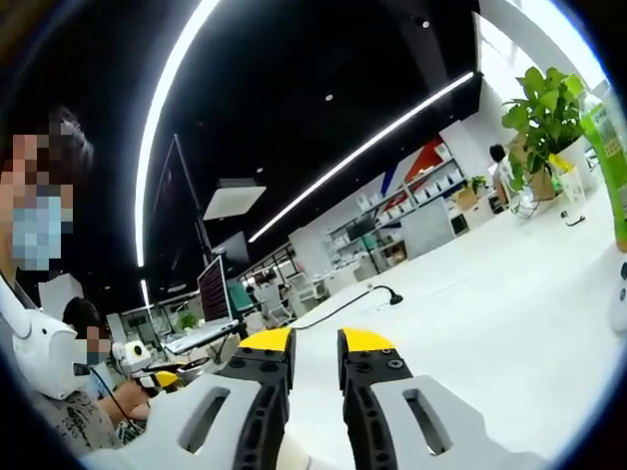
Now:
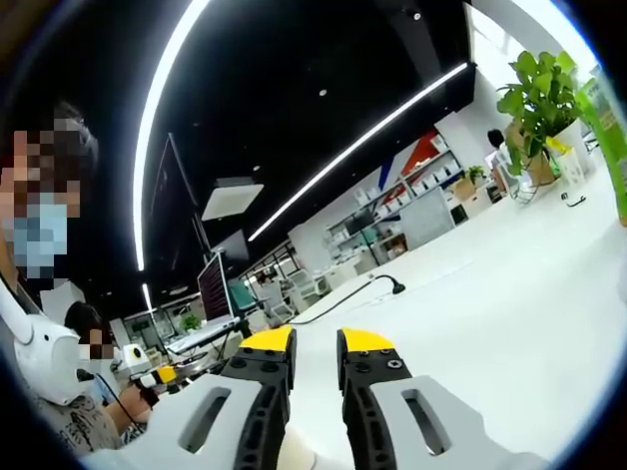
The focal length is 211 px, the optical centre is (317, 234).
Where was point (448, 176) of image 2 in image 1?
[451, 184]
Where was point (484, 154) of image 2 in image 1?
[488, 164]
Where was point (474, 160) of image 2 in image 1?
[477, 170]
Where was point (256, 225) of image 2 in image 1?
[257, 226]
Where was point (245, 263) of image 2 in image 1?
[244, 265]
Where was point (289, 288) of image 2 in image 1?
[287, 291]
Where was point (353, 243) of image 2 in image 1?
[354, 249]
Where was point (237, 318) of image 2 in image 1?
[235, 321]
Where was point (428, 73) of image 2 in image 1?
[435, 81]
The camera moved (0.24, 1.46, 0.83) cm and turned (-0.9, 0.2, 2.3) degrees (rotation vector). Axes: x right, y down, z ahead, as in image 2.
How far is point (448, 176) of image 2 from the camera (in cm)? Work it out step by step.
Same point in image 1: (451, 184)
Lens distortion: too large to triangulate
Depth by eye ≈ 389.6 cm
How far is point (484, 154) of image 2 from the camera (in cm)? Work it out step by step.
Same point in image 1: (488, 164)
Lens distortion: too large to triangulate
Depth by eye ≈ 331.4 cm
